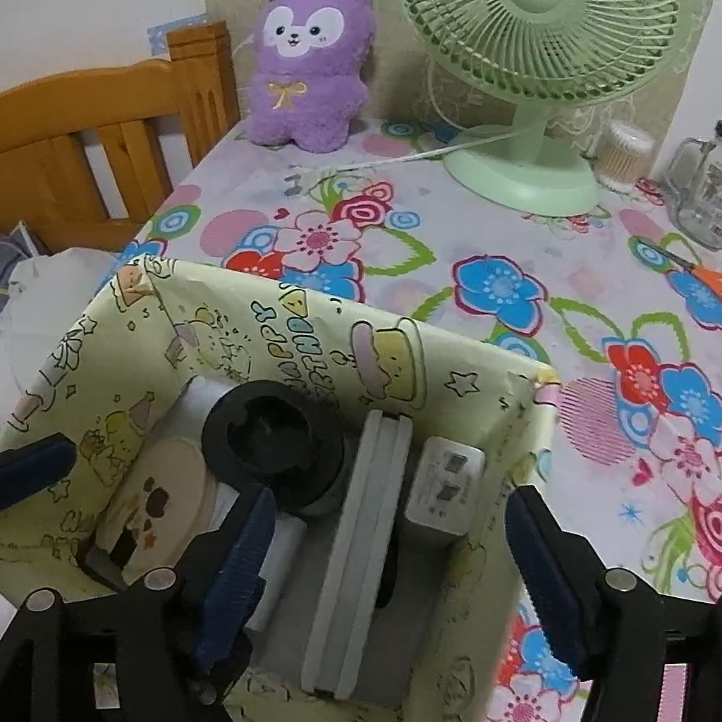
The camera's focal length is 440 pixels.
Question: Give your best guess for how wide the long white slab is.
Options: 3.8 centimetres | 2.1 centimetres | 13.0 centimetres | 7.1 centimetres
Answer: 2.1 centimetres

